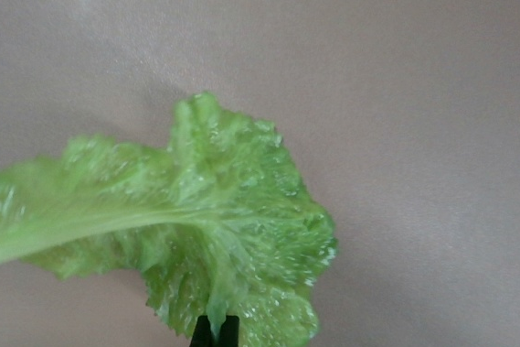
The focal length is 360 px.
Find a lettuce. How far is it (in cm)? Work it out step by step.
Pixel: (191, 231)
Opposite edges: (7, 168), (335, 255)
Size in pixels = √((335 - 7)² + (255 - 168)²) = 339 px
Real size ≈ 15.0 cm
Depth = focal length × real size / size in pixels = 360 × 15.0 / 339 = 15.9 cm
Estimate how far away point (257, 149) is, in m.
0.162
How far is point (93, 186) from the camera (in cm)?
14.3
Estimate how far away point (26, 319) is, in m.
0.206
